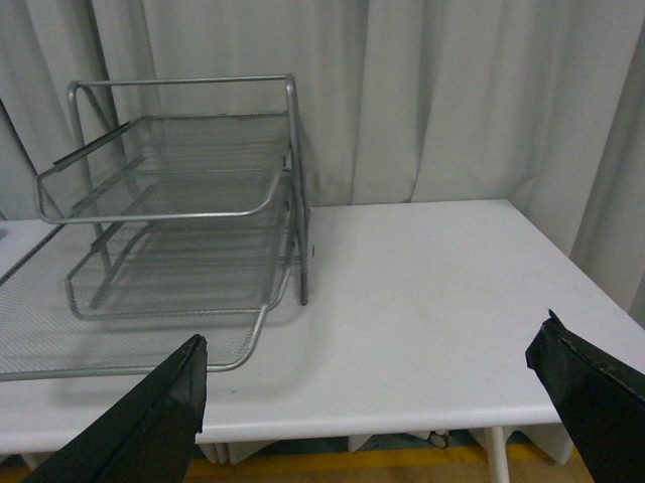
400 mm — is the point at (602, 256) closer than that to the camera? (Y/N)
N
does the point at (592, 411) sit closer to the lens than the point at (506, 252) does
(Y/N)
Y
Figure out the depth difference between the point at (590, 145) and the closer point at (74, 215)
In millimetres, please.
249
Let me know the depth of the point at (584, 53). In millimetres, please.
618
How far does the camera sit from the point at (465, 31)? In millimetres, please.
605
